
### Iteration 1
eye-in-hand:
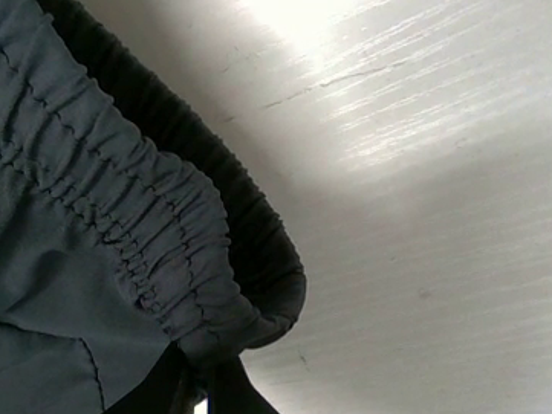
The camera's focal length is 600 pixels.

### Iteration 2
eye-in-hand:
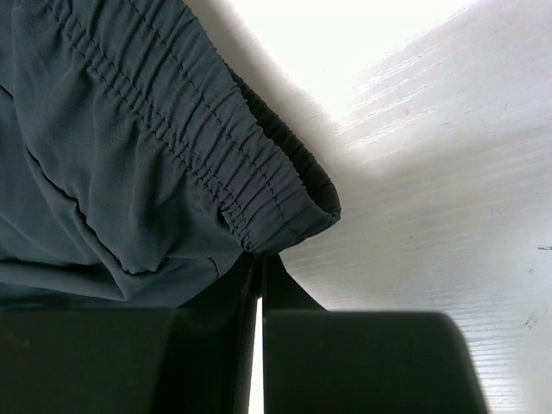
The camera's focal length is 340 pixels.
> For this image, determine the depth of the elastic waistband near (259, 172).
around 125 mm

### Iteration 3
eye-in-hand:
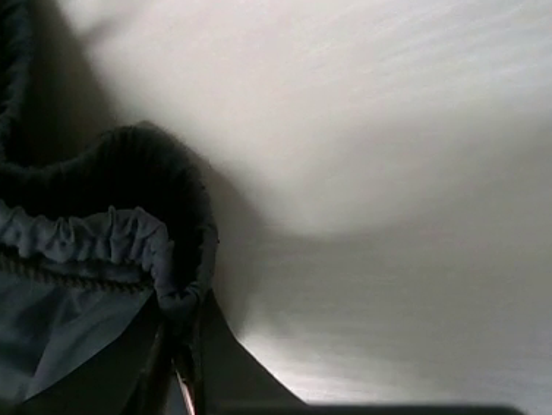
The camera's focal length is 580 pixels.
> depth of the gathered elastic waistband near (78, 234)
around 139 mm

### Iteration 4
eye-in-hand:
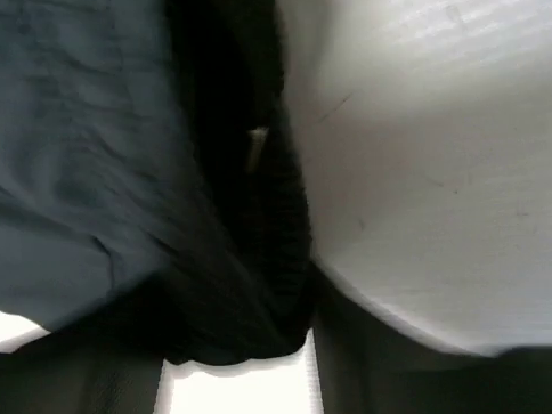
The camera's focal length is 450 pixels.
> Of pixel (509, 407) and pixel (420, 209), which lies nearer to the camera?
pixel (509, 407)
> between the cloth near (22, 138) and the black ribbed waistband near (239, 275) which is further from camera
the cloth
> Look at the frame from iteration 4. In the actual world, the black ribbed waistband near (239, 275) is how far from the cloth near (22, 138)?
around 105 mm
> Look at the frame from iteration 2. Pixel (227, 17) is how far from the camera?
around 108 mm
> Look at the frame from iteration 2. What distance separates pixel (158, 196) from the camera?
around 149 mm
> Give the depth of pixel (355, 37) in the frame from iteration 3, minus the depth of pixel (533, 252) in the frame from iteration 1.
-25 mm
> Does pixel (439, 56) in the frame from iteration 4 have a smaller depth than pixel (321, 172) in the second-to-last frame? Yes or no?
yes
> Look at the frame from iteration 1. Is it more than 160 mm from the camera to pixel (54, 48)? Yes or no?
no
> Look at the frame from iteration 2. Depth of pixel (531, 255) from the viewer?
around 116 mm
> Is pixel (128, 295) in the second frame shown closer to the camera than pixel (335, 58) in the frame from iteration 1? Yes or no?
no
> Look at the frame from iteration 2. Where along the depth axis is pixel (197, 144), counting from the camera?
around 130 mm
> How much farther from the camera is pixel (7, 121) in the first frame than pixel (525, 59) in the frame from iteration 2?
38 mm
